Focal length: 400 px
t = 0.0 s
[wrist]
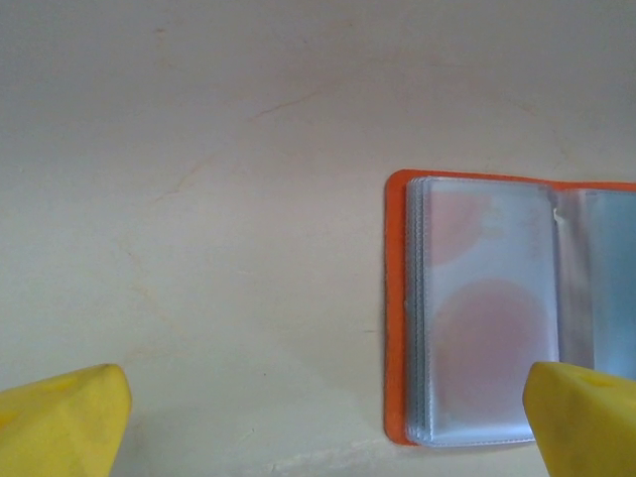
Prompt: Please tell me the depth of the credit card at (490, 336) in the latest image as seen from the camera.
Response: 14.3 centimetres.

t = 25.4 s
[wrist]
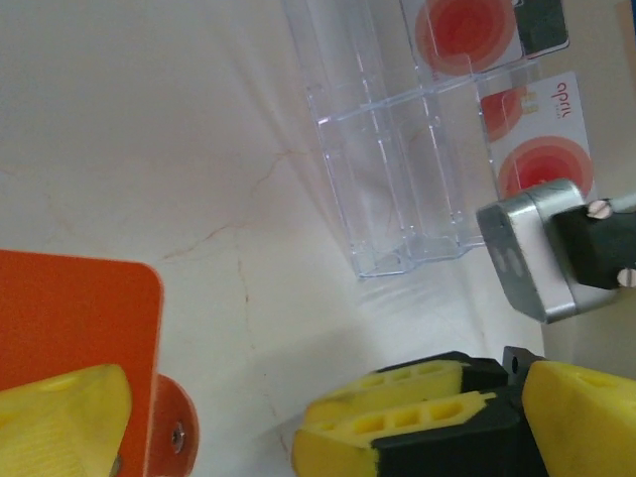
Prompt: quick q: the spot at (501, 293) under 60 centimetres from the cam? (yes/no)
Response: Yes.

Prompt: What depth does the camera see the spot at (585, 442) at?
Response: 7.3 centimetres.

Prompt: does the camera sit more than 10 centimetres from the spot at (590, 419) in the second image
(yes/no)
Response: No.

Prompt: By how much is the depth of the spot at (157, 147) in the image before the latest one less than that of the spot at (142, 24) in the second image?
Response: 2.8 centimetres.

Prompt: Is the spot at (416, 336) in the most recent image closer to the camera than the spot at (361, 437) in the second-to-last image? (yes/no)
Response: No.

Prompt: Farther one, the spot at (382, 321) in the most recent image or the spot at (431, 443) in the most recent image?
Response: The spot at (382, 321) in the most recent image.

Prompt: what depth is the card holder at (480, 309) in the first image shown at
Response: 14.4 centimetres.

